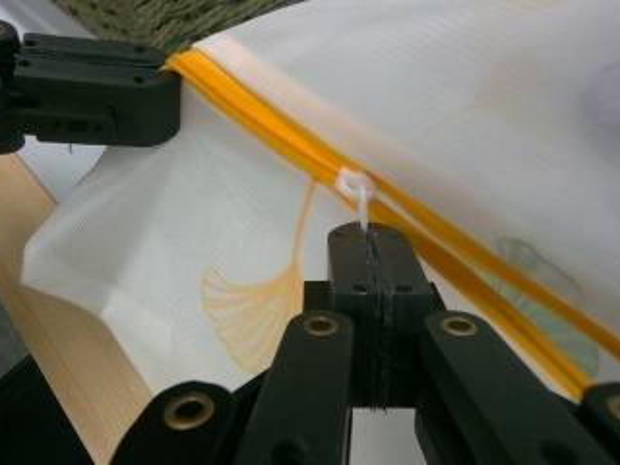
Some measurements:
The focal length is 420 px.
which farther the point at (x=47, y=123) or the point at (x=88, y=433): the point at (x=88, y=433)
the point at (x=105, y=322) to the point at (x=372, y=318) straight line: 14.9 centimetres
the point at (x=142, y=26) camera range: 18.2 centimetres
